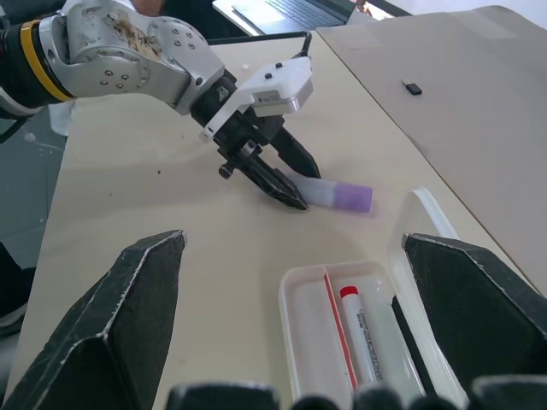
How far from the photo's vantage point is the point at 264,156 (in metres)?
0.37

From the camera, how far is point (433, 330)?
8.8 cm

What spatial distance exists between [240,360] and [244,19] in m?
1.06

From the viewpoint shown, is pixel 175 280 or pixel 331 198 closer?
pixel 175 280

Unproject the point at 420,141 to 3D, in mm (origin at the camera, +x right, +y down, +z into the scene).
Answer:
(178, -75, 400)

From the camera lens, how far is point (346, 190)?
0.32 meters

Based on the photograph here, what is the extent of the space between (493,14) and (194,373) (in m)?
0.83

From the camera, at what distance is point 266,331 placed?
246mm

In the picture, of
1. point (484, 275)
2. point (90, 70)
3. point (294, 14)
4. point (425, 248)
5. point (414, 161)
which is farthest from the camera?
point (294, 14)

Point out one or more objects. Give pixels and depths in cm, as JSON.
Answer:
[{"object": "thin red stick", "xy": [338, 327], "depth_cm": 24.6}, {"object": "red marker", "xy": [361, 336], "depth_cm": 24.2}]

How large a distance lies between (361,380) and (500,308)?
18.4 centimetres

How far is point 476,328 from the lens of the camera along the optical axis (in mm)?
72

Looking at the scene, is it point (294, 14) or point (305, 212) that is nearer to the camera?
point (305, 212)

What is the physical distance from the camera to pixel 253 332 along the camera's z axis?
0.804 feet

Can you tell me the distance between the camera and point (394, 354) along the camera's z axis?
0.23m

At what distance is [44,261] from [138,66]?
0.592 feet

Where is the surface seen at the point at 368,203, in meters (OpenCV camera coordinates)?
(0.091, -0.001, 0.314)

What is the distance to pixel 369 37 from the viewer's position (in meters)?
0.60
